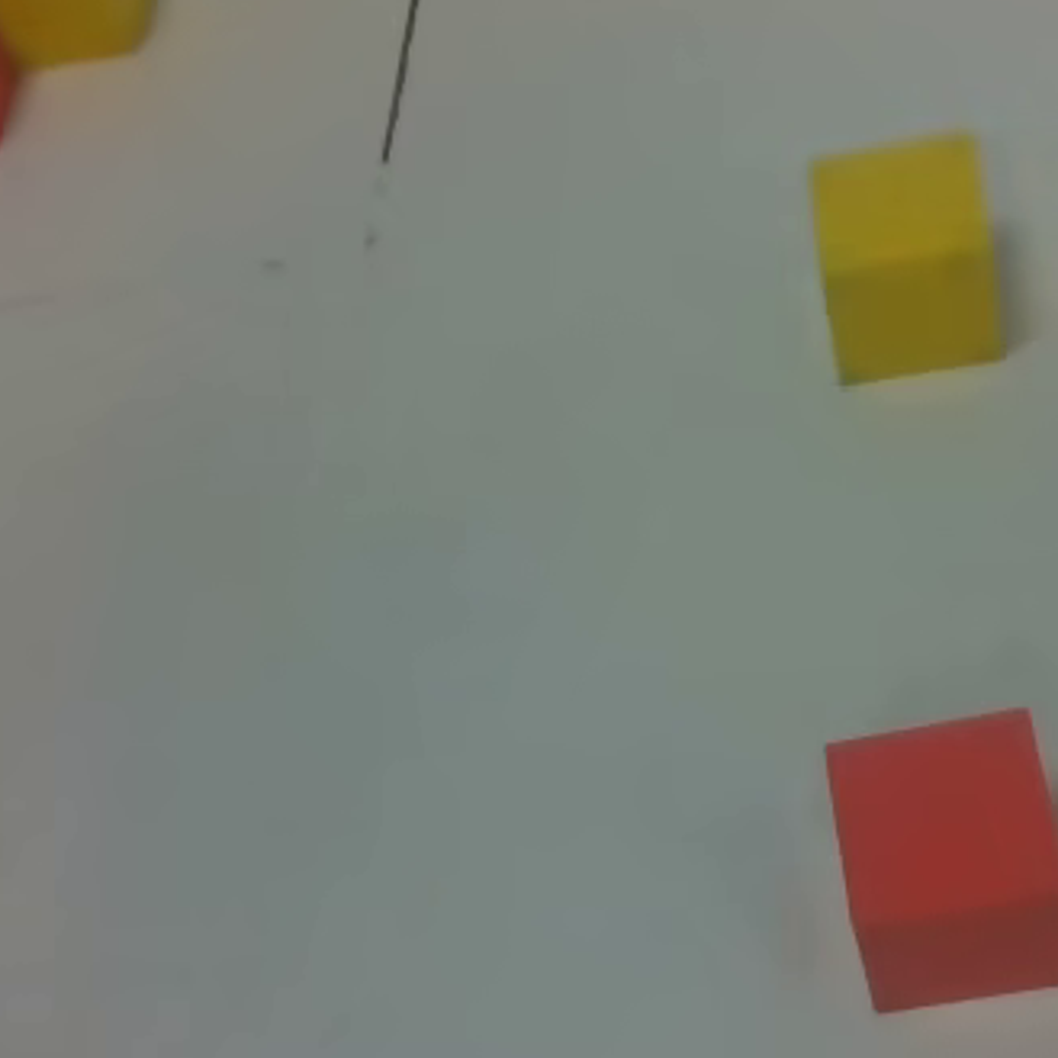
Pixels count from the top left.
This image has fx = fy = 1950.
To be in the horizontal centre of the wrist-camera image, the red block located at x=947, y=828 would need to be nudged to the left.
For horizontal centring in the image, the yellow cube located at x=905, y=233 has to move to the left.
For the red block located at x=947, y=828 versus the yellow cube located at x=905, y=233 in the camera frame, the vertical direction is down.
